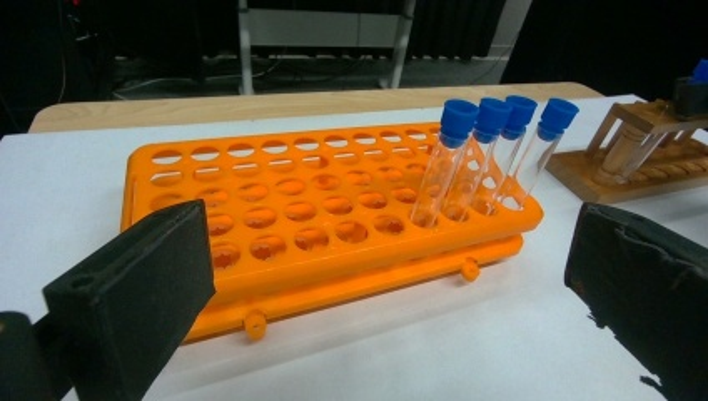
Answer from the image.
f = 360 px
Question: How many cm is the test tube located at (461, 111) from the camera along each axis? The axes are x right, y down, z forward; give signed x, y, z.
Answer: (5.0, -4.2, 16.8)

